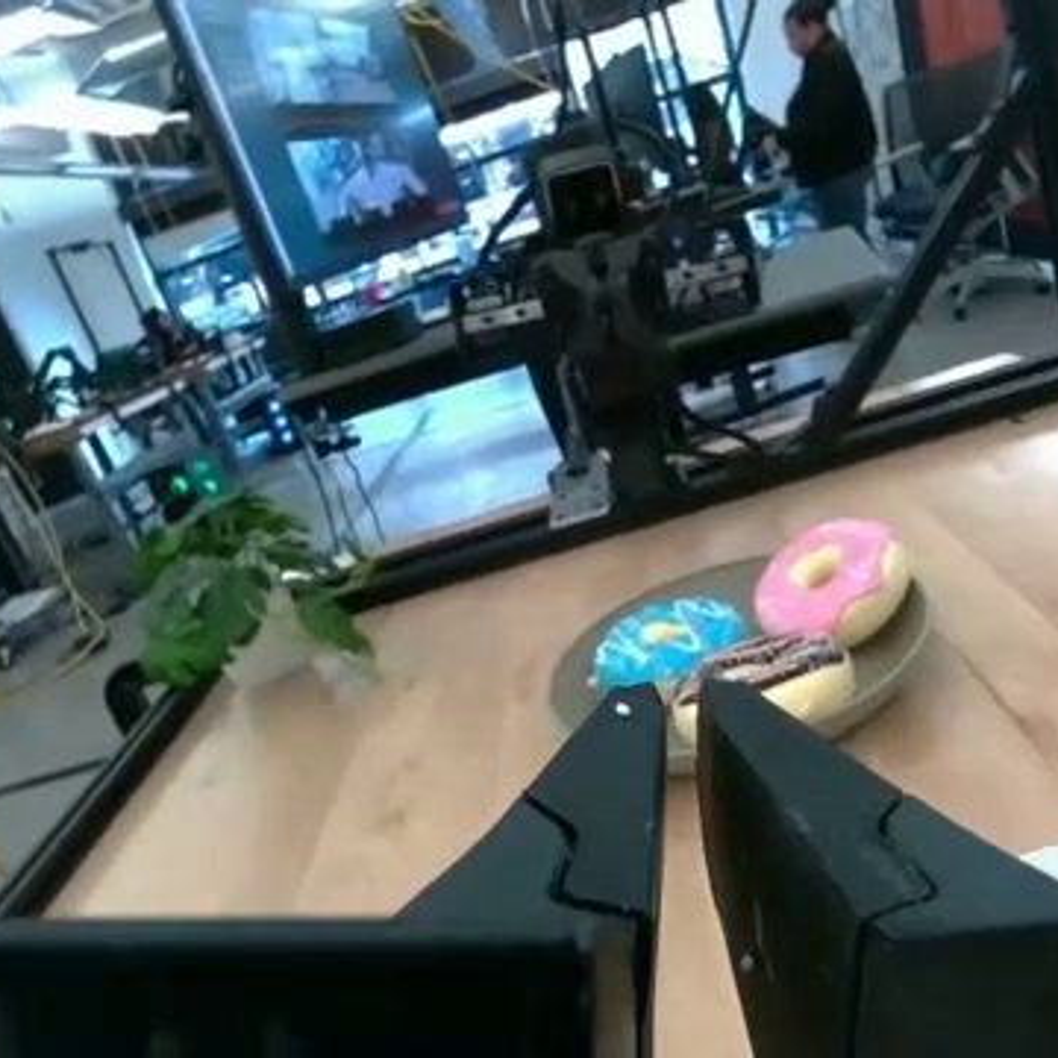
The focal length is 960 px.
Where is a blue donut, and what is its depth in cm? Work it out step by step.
Position in the image: (680, 630)
Endpoints: (598, 654), (746, 629)
Apparent span = √((746 − 598)² + (654 − 629)²) = 150 px
True span ≈ 7.8 cm
Distance = focal length × true span ÷ apparent span = 960 × 7.8 ÷ 150 = 49.9 cm
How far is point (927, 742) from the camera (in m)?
0.402
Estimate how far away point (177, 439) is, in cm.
422.6
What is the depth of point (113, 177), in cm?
472.8
